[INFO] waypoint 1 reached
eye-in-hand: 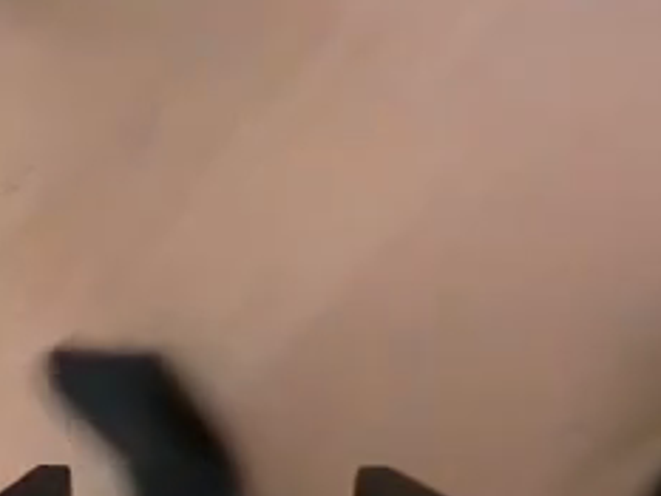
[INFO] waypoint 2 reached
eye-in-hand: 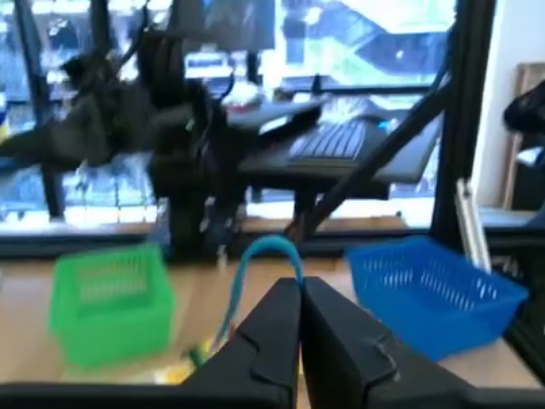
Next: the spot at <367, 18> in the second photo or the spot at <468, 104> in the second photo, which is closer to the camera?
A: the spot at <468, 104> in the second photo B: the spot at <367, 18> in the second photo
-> A
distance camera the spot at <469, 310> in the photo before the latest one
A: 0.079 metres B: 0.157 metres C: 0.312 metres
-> B
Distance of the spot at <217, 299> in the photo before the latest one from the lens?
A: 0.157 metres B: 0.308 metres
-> A
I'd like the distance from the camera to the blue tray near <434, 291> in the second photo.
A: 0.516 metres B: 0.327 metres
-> A
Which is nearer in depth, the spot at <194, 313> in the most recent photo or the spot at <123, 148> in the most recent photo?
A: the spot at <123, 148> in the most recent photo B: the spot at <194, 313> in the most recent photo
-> A
